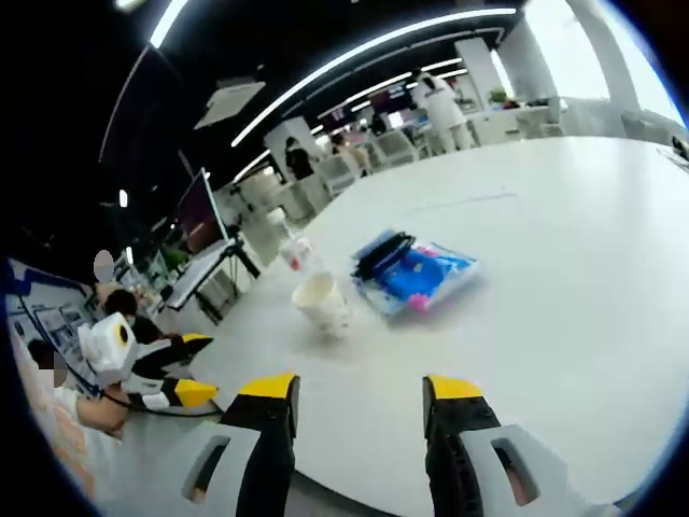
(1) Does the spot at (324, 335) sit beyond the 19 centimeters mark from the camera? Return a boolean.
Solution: true
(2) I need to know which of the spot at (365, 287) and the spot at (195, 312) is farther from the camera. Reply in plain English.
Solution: The spot at (195, 312), by depth.
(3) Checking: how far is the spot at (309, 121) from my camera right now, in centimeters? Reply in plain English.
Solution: Maybe 472.2 centimeters.
